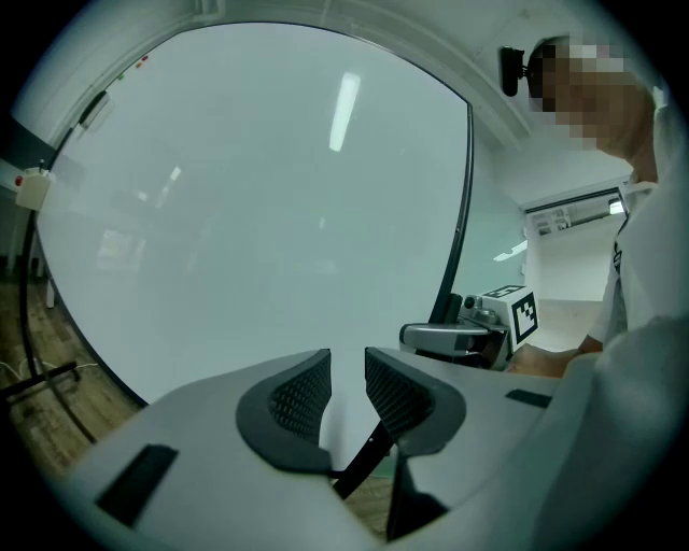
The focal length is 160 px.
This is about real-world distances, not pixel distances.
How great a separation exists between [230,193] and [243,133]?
0.092m

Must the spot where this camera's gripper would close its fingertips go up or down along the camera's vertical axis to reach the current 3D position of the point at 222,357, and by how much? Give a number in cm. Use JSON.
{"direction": "down", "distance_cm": 4.4}

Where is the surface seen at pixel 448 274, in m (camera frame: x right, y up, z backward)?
(0.131, -0.004, -0.190)

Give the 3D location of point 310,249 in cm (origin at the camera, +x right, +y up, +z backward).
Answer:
(-3.9, 2.5, -17.4)

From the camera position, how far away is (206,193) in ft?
0.473

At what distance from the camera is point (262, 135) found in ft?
0.532

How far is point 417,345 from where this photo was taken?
0.161 m

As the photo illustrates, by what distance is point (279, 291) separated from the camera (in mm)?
164

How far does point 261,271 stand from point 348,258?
0.096m

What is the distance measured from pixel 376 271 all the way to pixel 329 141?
0.183 metres

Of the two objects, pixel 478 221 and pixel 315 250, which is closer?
pixel 315 250

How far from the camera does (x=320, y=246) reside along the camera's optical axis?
0.577ft

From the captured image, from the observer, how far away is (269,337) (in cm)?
15.9

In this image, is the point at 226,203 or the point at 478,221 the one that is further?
the point at 478,221

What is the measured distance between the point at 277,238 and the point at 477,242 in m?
1.133

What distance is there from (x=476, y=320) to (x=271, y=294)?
0.255 meters

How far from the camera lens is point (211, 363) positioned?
140mm

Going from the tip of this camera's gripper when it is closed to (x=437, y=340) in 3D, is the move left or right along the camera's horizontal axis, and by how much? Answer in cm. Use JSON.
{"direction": "right", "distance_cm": 9.0}

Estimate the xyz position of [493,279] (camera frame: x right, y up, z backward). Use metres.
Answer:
(0.924, -0.047, -0.820)

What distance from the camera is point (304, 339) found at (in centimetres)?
16.7

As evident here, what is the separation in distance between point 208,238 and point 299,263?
0.108 metres

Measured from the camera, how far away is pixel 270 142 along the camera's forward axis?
0.542ft

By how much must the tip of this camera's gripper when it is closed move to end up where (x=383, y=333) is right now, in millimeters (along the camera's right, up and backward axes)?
(36, -19, -74)

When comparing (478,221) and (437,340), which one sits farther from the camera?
(478,221)

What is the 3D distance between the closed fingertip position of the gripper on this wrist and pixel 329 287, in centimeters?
8.0
